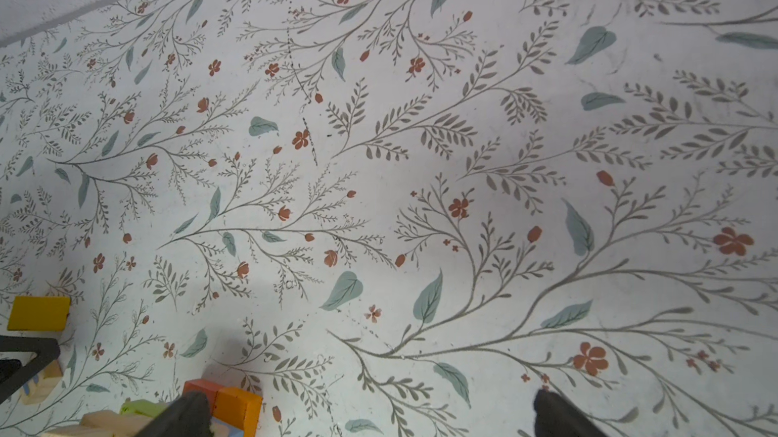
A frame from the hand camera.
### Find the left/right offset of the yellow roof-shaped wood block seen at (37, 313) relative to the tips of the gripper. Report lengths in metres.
0.312 m to the left

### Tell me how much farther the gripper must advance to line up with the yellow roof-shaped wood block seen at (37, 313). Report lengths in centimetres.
18.8 cm

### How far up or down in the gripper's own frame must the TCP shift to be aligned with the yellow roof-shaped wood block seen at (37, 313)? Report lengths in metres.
0.131 m down

